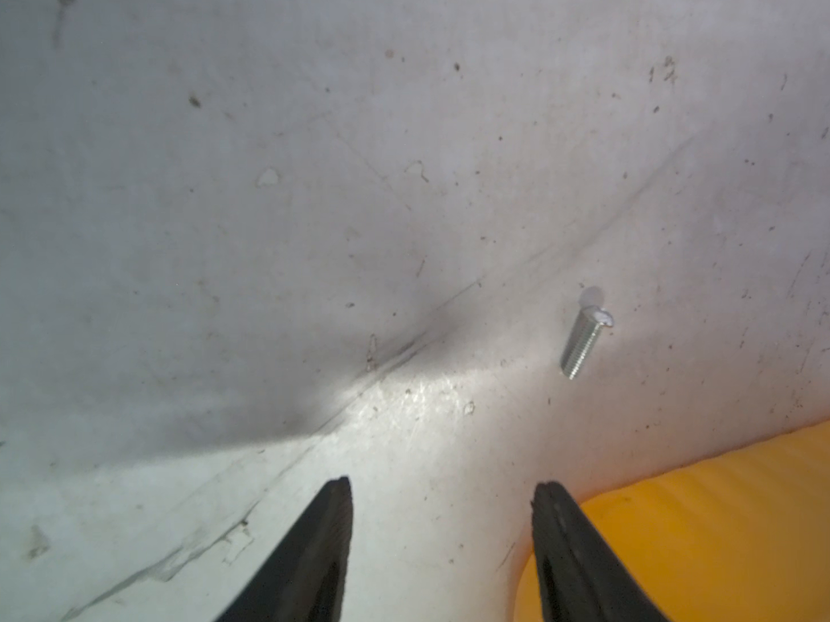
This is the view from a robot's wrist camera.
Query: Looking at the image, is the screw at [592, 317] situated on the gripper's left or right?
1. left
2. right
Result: 2.
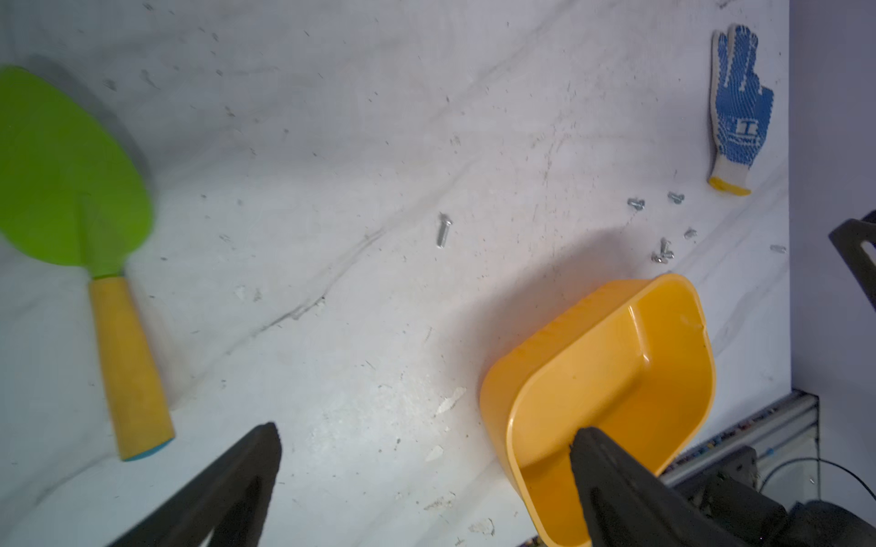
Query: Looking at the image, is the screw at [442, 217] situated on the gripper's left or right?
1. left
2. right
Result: 2.
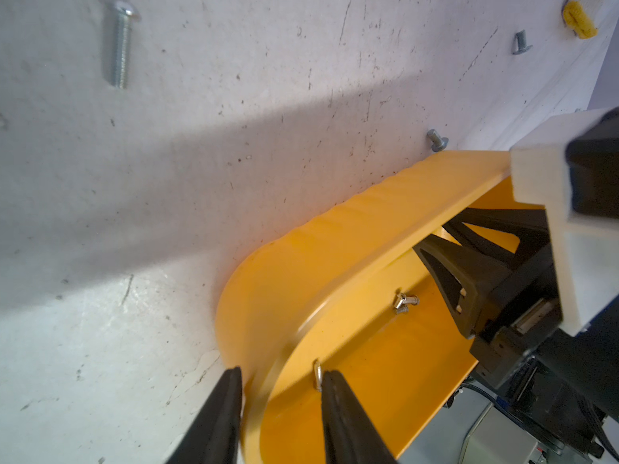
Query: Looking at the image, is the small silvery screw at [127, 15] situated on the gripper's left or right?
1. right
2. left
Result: 2.
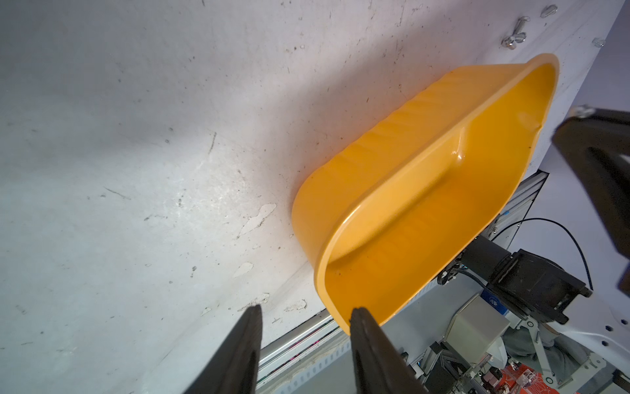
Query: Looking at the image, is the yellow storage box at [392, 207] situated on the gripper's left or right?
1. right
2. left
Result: 1.
